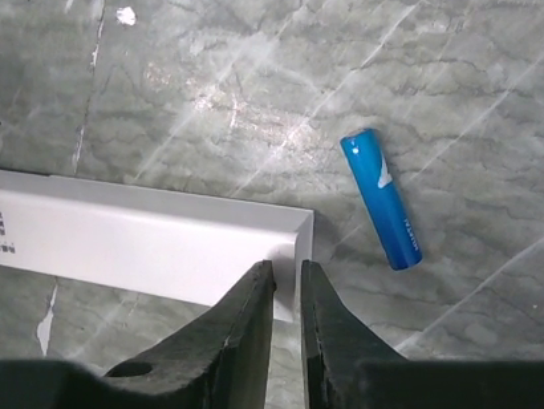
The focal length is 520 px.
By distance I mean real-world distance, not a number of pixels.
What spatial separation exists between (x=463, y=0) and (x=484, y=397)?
128mm

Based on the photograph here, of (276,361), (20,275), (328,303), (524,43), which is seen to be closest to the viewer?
(328,303)

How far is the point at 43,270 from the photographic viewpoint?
0.591 feet

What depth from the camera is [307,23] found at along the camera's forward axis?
0.494 ft

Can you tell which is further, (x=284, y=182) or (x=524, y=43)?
(x=284, y=182)

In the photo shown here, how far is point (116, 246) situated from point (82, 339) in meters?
0.077

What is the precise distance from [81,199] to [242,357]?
0.100m

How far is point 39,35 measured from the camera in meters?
0.183

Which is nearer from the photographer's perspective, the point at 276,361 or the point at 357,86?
the point at 357,86

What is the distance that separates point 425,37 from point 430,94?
16 millimetres

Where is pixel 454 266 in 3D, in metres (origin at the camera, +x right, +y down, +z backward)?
(0.057, 0.019, -0.158)

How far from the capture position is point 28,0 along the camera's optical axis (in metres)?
0.180

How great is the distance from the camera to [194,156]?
17.7cm

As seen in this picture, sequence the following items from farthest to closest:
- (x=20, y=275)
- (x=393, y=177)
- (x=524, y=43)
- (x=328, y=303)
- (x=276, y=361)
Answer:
(x=20, y=275) > (x=276, y=361) > (x=393, y=177) > (x=524, y=43) > (x=328, y=303)

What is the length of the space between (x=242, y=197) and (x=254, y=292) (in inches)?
2.51

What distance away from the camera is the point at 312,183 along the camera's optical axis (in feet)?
0.544

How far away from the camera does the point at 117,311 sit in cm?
21.2

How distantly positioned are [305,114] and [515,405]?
13.5 cm

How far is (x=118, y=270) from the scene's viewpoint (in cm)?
17.0

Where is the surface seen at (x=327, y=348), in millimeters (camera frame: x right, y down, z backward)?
(9, 23, -83)

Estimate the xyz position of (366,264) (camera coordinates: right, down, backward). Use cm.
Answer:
(3.1, 2.0, -16.8)

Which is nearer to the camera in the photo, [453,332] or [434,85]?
[434,85]

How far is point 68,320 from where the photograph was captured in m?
0.222
